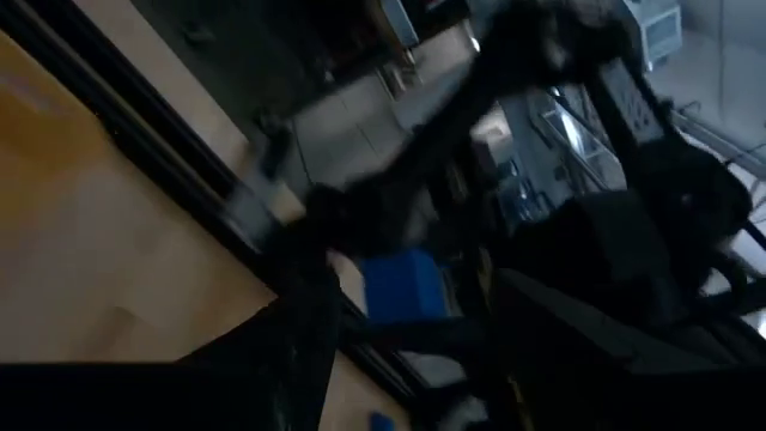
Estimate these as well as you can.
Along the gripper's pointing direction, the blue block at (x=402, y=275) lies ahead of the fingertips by 90 millimeters.
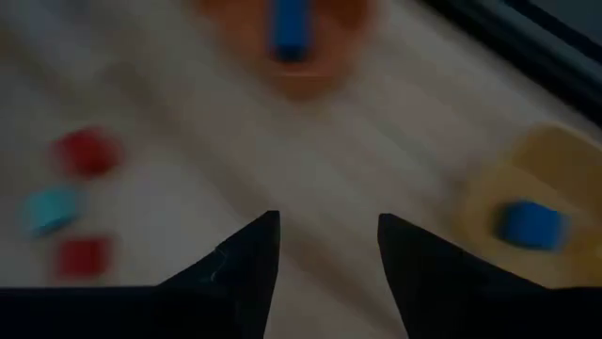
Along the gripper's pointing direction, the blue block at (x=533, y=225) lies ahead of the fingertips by 101 millimeters.
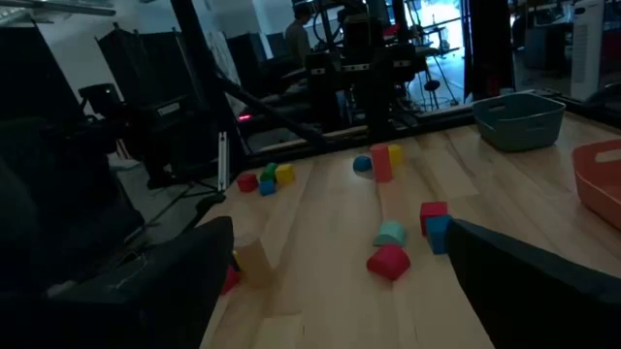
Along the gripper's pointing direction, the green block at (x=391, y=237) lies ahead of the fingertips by 227 millimeters.
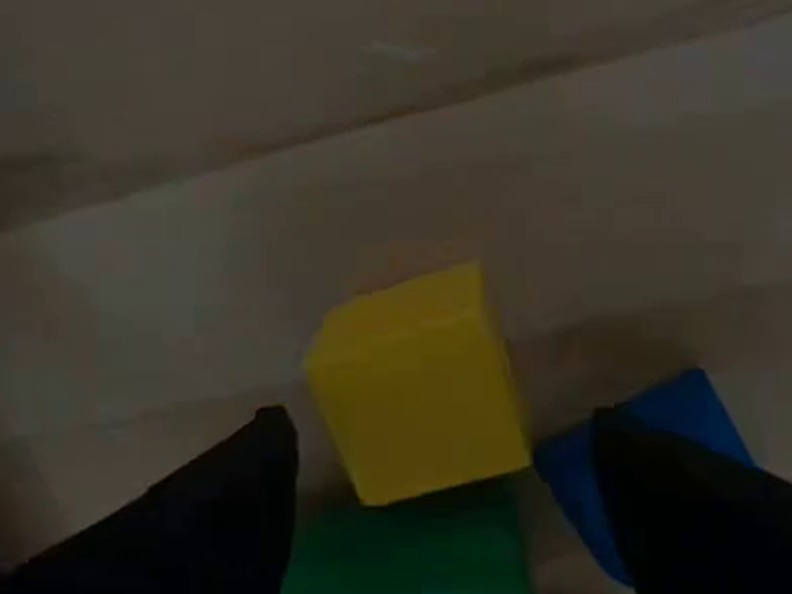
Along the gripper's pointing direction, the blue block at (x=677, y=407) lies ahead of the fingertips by 10 millimeters.
